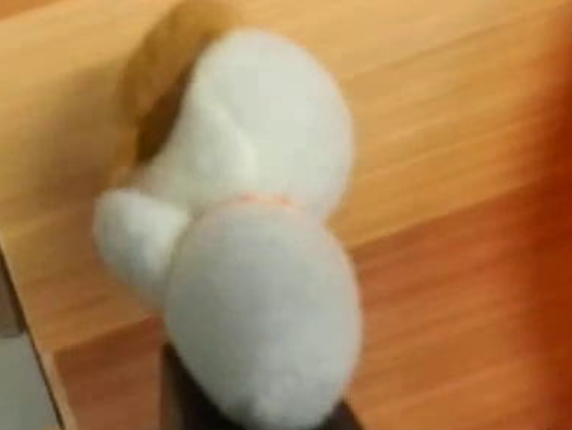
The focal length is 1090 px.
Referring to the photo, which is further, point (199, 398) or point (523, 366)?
point (523, 366)

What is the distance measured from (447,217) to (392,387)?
0.115 feet

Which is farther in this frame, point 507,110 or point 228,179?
point 507,110

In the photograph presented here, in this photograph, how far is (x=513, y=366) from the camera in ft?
0.75

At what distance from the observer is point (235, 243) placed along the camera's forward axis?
0.15m

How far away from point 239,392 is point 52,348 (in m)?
0.07

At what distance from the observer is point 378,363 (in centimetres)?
22.0

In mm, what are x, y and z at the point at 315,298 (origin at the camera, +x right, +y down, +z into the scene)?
(4, 11, 148)

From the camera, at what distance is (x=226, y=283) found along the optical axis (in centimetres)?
14.8

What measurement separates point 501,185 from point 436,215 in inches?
0.53

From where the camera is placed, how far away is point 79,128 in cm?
19.1

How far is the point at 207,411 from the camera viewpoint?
0.475 feet

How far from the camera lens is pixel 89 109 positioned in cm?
19.1

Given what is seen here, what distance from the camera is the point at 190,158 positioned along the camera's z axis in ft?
0.53

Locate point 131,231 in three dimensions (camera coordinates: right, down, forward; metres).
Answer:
(-0.023, 0.002, 0.163)

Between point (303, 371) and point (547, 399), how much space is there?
0.10m

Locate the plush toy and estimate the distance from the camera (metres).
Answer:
(269, 298), 0.146 metres
